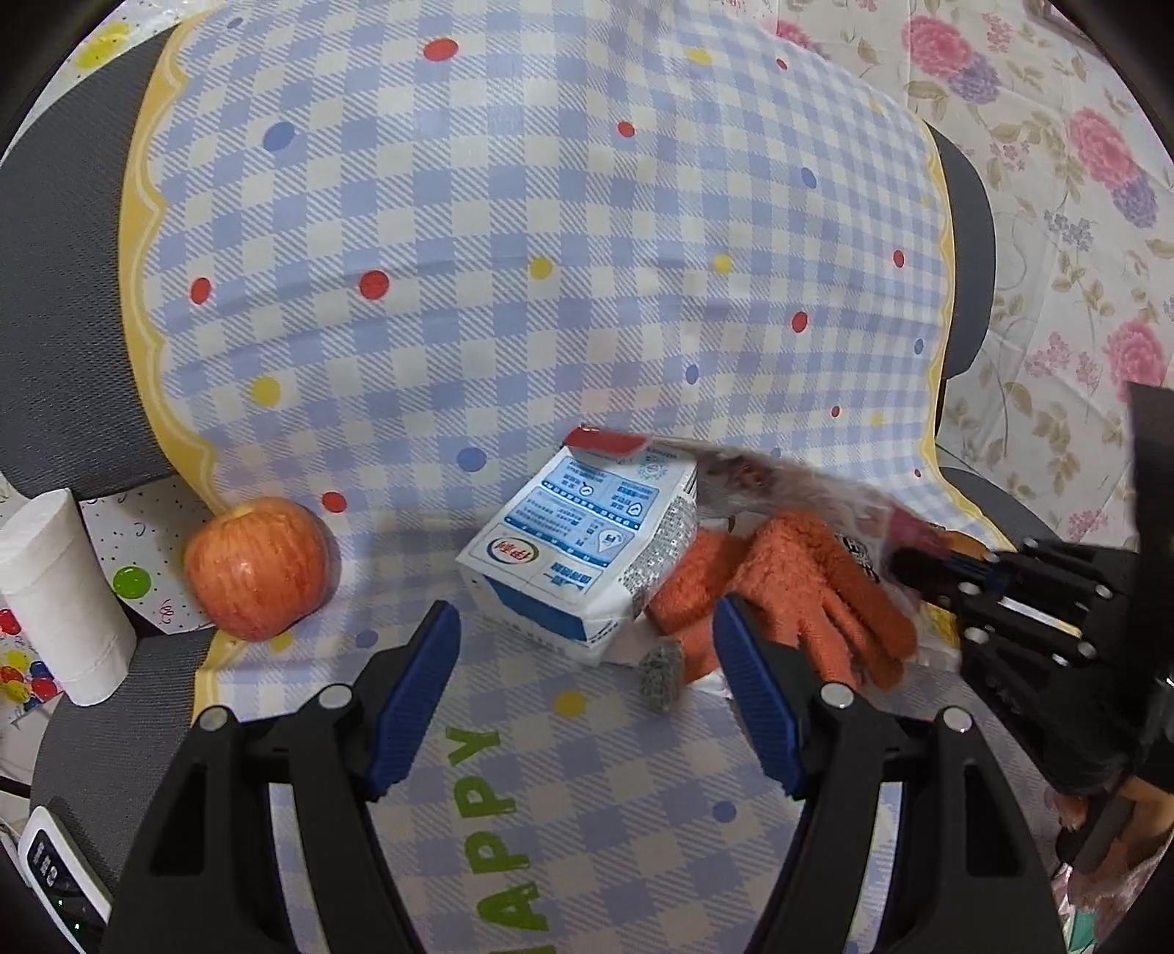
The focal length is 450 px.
Question: Would it be a mistake to describe the yellow strip at (972, 511) as being to the right of the apple at (258, 561) in this photo?
Answer: no

Question: Which of the apple at (258, 561) or the yellow strip at (972, 511) could be slid left, as the camera sees it, without getting any closer to the other?
Answer: the apple

